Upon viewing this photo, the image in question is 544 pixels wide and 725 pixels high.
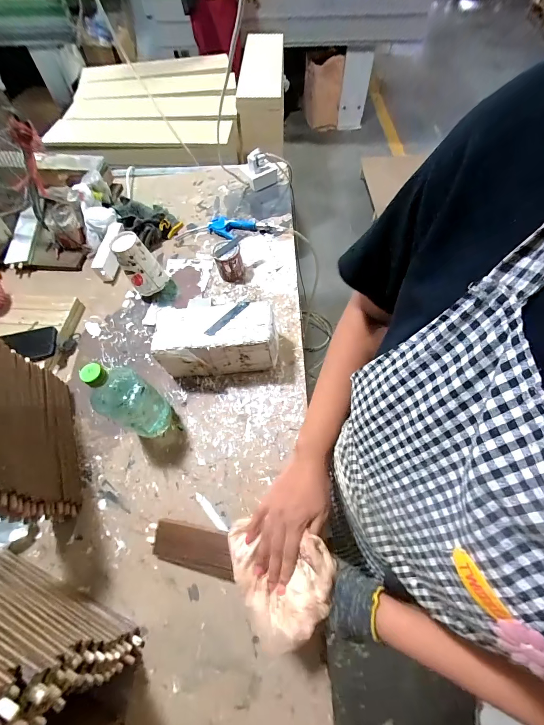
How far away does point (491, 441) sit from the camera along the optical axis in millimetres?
175

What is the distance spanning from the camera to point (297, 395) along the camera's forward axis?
594 millimetres

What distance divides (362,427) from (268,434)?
0.309 metres

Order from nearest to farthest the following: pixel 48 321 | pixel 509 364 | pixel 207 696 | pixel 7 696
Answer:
1. pixel 509 364
2. pixel 7 696
3. pixel 207 696
4. pixel 48 321

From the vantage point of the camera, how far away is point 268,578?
0.401 meters

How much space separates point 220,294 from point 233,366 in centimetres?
23.8

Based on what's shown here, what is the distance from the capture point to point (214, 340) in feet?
1.807

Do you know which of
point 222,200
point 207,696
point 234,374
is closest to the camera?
point 207,696

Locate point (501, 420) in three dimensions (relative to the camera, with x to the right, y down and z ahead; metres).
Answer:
(0.129, 0.033, 0.172)

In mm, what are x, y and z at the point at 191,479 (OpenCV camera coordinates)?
(-141, 206, 539)

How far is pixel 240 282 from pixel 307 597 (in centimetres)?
64.5

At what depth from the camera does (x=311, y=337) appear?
1620 mm

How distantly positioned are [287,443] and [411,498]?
32.3 centimetres

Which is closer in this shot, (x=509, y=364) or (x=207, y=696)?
(x=509, y=364)

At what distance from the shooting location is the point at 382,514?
27.4 cm

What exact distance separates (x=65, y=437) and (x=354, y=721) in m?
1.189

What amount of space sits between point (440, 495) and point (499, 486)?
0.188 ft

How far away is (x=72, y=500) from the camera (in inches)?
20.63

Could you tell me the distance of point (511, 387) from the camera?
0.168m

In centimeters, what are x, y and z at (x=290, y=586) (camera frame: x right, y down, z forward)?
(2.2, 27.1, 37.0)

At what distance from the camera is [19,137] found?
0.764m

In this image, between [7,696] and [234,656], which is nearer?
[7,696]
